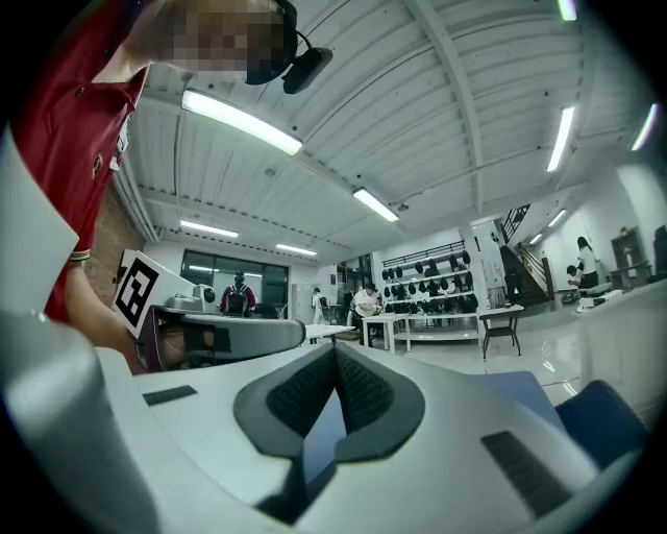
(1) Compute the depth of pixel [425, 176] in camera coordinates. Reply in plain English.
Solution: Its depth is about 2.26 meters.
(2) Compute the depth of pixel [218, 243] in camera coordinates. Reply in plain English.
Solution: Its depth is about 4.26 meters.
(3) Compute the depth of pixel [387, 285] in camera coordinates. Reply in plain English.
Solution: Its depth is about 3.80 meters.
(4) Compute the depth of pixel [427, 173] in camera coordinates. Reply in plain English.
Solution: Its depth is about 2.18 meters.
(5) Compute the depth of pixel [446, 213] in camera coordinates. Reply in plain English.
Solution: Its depth is about 3.29 meters.
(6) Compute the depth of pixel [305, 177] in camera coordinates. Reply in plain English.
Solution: Its depth is about 2.31 meters.
